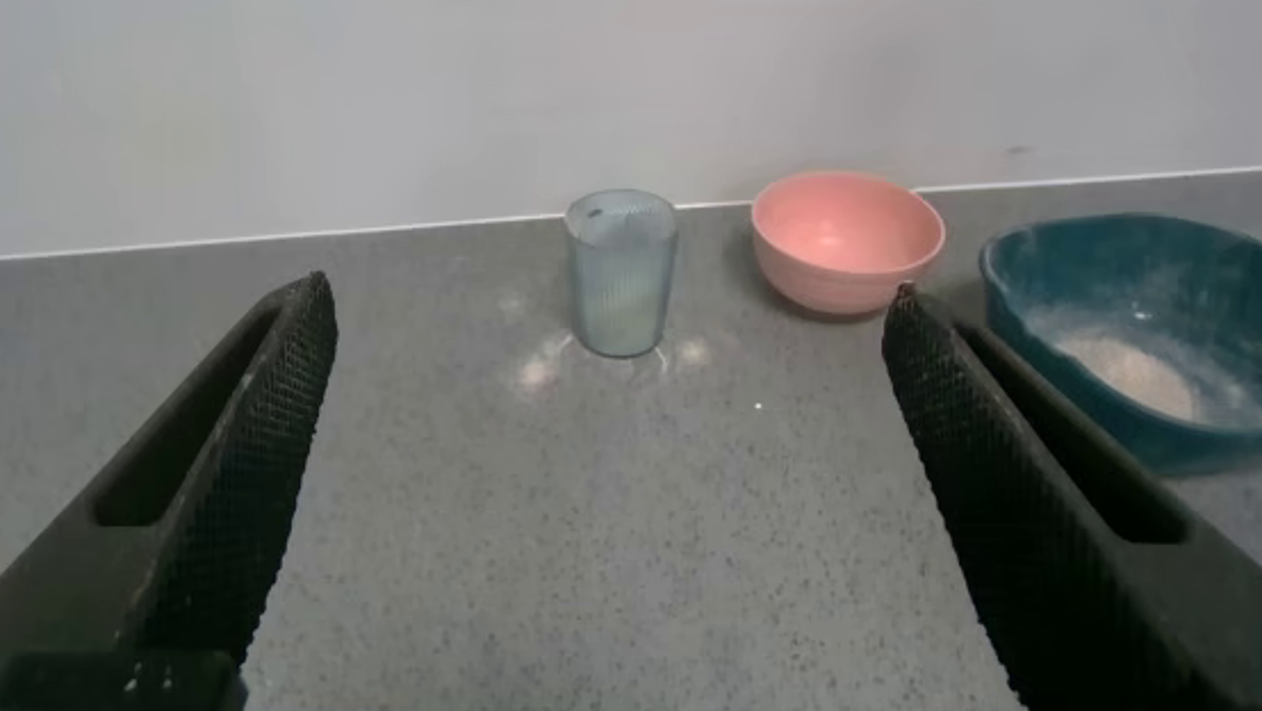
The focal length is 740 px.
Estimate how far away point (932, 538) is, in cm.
44.8
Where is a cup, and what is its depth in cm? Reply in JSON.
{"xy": [620, 272], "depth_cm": 50.5}
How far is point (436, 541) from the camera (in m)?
0.466
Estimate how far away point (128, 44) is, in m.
0.631
